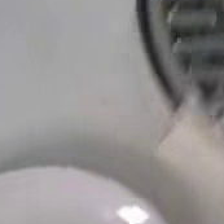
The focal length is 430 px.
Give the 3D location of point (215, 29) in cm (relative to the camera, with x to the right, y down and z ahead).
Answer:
(8.9, -7.1, 36.2)

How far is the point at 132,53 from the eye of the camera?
0.51m

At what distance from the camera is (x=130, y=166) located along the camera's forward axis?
1.635ft

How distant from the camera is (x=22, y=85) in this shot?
19.67 inches

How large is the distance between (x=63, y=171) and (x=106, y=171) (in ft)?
0.17

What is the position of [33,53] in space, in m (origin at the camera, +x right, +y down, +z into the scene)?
(-0.083, -0.063, 0.502)

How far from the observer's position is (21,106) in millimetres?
498

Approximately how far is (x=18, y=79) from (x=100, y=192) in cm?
15.2

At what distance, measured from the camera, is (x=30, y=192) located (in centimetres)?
47.6

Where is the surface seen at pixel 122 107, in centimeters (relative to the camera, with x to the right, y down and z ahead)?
(1.4, -0.4, 50.3)

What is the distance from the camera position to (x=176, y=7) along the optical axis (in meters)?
0.36

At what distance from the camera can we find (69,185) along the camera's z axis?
18.74 inches

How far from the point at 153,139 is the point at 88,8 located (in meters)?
0.17

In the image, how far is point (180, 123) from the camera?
305mm

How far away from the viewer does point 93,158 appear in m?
0.50

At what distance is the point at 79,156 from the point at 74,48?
121 mm
